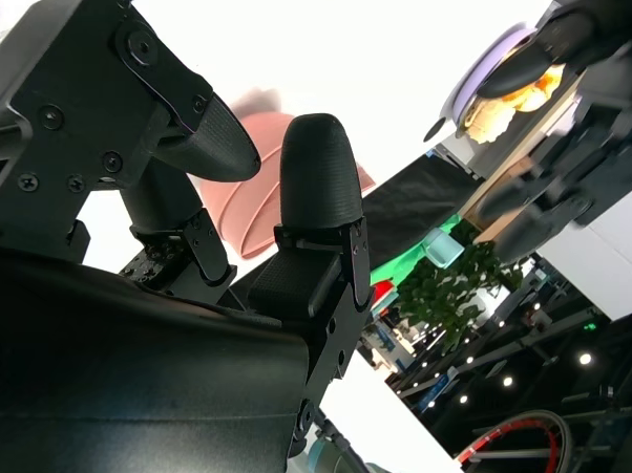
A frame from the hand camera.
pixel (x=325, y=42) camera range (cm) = 33.9
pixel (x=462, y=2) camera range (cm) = 46.7
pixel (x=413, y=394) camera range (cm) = 517.0
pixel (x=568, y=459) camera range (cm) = 306.8
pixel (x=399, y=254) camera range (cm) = 98.9
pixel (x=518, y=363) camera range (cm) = 472.3
